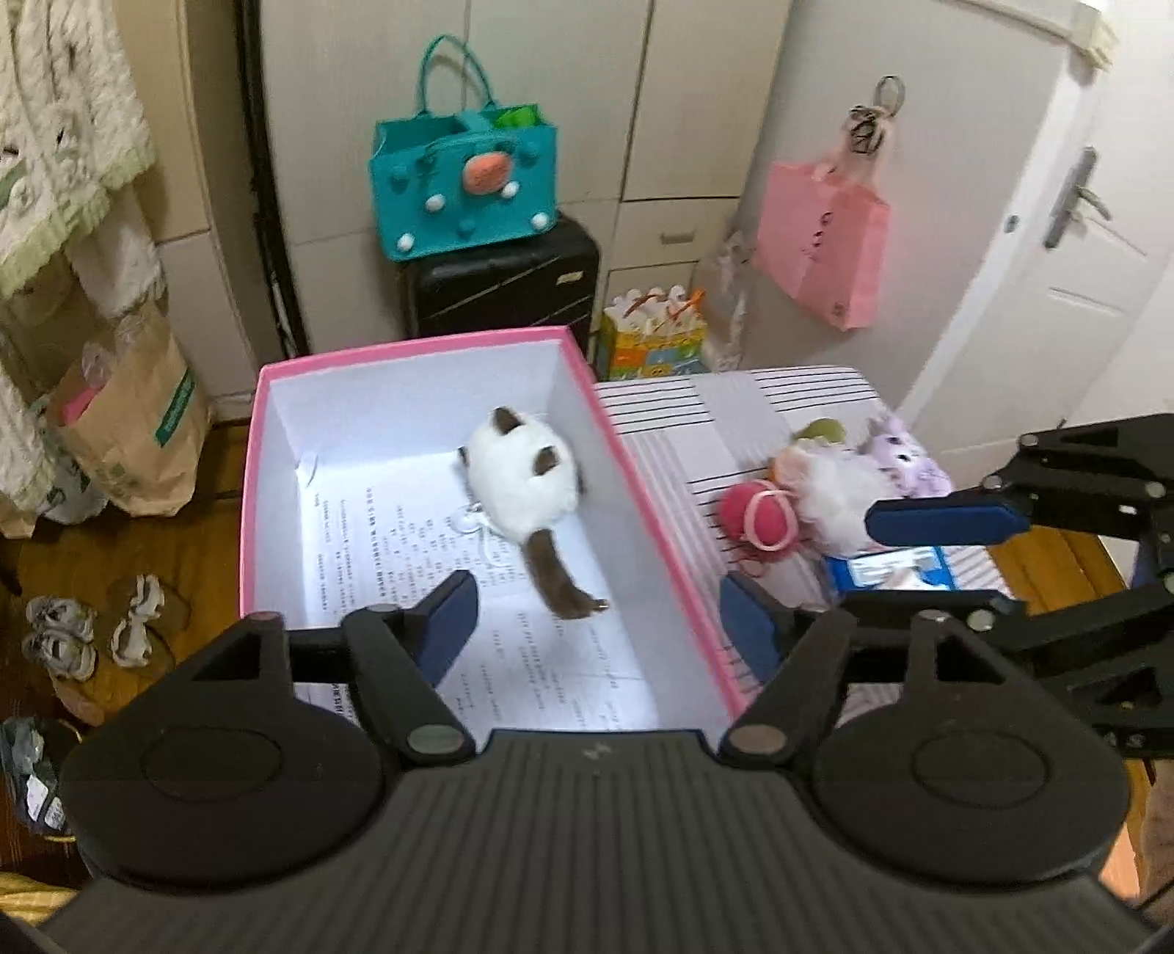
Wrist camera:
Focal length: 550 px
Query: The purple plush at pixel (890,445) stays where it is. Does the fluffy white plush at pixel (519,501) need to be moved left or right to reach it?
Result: right
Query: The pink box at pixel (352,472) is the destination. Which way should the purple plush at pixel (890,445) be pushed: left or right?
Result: left
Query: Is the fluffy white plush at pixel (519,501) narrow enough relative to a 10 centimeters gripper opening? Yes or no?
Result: yes
